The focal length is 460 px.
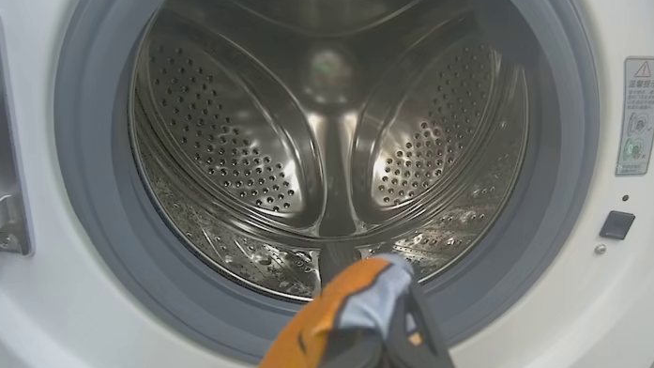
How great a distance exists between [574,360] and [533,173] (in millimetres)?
173

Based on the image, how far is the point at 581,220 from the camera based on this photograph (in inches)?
12.64

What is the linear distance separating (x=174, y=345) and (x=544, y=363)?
0.295 metres

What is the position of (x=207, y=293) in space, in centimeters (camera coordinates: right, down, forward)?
(-8.3, 7.9, 34.3)

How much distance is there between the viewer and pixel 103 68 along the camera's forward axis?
0.246 m

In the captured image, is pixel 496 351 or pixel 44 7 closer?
pixel 44 7

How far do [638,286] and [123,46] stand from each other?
15.23 inches

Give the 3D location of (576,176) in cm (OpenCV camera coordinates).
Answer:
(17.2, -0.6, 29.8)

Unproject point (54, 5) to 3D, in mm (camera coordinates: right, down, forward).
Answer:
(-123, -82, 231)

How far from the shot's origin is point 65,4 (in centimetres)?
23.1

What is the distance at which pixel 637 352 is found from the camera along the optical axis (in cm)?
36.5

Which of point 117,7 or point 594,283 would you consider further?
point 594,283

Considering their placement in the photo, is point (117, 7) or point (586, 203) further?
point (586, 203)

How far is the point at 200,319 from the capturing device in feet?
1.089

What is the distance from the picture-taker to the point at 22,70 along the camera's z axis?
24.2 centimetres

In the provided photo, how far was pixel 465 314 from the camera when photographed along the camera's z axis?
0.350 metres

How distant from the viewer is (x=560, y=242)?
1.071 ft

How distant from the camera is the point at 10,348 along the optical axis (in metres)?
0.310

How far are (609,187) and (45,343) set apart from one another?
1.300ft

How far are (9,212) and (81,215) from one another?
33mm

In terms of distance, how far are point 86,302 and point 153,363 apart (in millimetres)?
66
